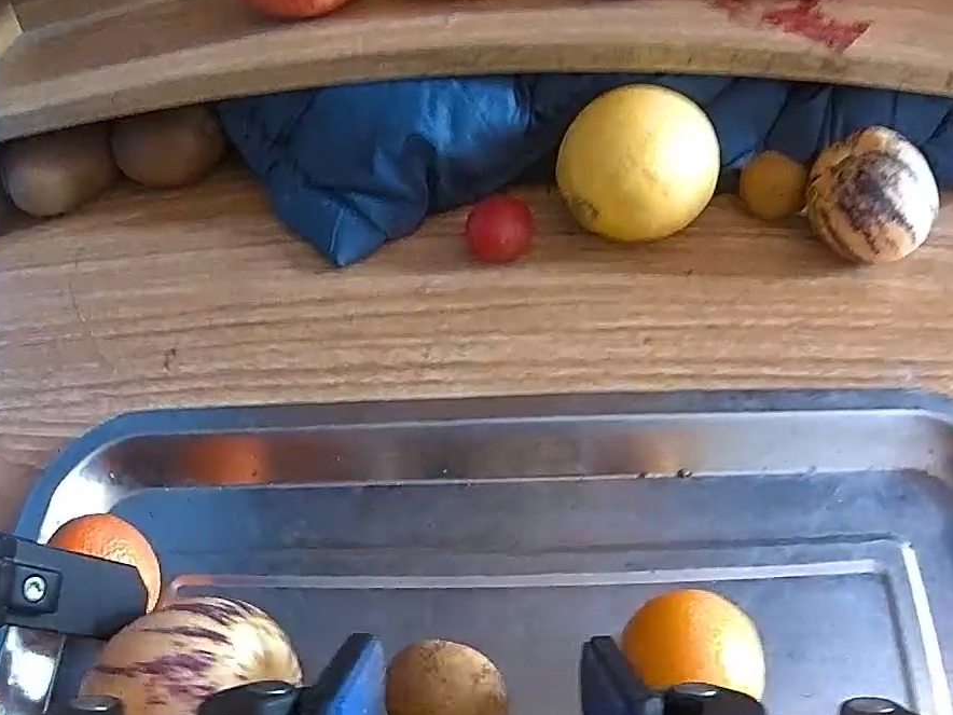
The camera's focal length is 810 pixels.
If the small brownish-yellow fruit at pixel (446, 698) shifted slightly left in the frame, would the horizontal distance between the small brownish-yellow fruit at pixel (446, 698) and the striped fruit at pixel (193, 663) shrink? yes
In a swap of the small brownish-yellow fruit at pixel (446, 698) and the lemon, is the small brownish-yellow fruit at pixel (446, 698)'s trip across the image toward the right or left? right
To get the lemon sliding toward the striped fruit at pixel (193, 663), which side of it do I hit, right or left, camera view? right
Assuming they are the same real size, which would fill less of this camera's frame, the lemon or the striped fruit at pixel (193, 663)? the lemon
